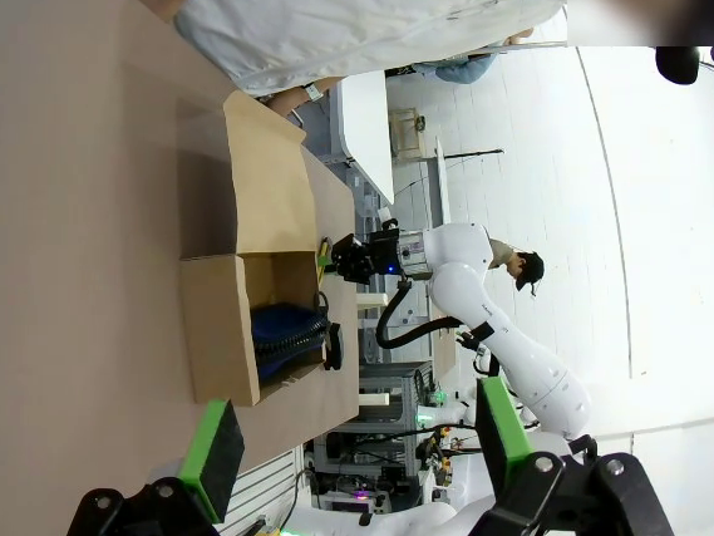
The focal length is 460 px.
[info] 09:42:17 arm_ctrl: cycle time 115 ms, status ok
Operator: The point at (426, 397) — depth?
Robot: 2.75 m
Operator: So how far is the point at (426, 397) from the point at (668, 144)?
Robot: 3.62 m
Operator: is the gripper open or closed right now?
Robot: it's open
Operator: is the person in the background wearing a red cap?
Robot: no, the cap is black
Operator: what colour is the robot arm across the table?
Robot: white
Operator: farther from camera: the box at (217, 340) than the point at (543, 50)?
Robot: No
Operator: Kindly provide the distance between the spot at (289, 332) and the box at (217, 340).
Robot: 0.10 m
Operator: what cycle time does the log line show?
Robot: 115 ms
